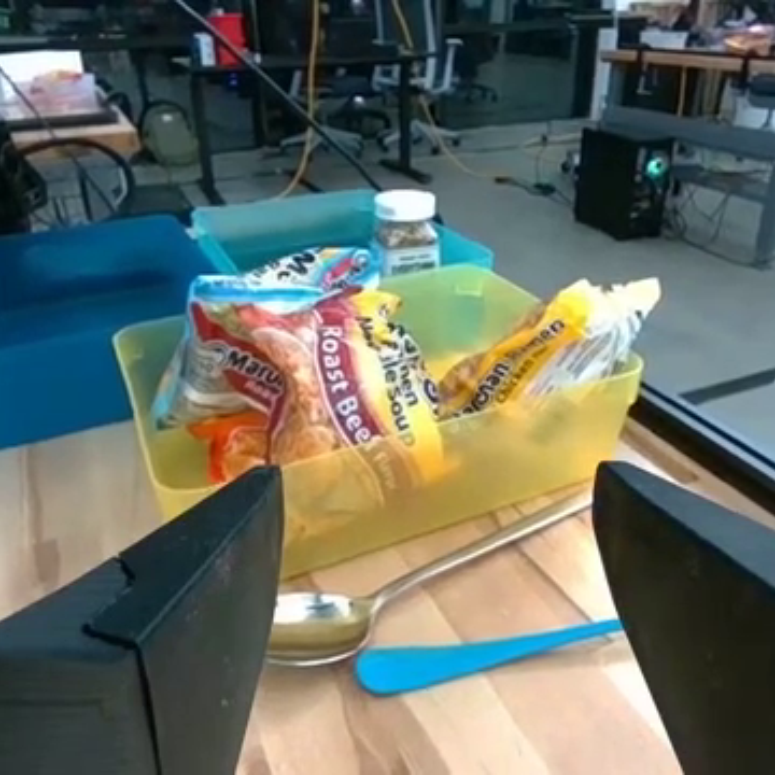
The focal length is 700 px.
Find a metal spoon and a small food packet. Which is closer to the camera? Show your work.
Metal spoon: pixel (321, 623), depth ≈ 28.3 cm
Small food packet: pixel (567, 345), depth ≈ 33.0 cm
Depths: 28.3 < 33.0
Closer to the camera: metal spoon
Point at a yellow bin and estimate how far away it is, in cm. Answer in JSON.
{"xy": [528, 448], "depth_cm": 35.0}
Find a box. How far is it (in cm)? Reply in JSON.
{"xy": [44, 291], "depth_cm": 62.5}
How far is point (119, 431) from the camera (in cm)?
44.8
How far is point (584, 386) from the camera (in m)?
0.343
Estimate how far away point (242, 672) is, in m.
0.084
